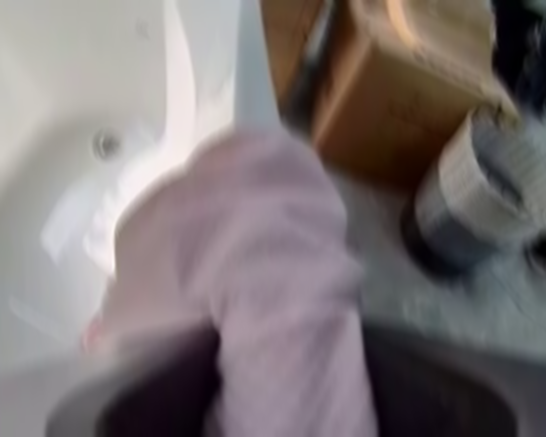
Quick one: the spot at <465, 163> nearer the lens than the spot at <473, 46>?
yes

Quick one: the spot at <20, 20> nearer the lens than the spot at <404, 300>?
yes

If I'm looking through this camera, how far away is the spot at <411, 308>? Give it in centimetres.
79.2 centimetres

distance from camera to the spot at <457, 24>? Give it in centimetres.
83.0 centimetres

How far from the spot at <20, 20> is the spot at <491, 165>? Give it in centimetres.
129.8 centimetres

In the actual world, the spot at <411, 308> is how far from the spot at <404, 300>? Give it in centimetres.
3.2 centimetres

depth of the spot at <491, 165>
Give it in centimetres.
82.7 centimetres

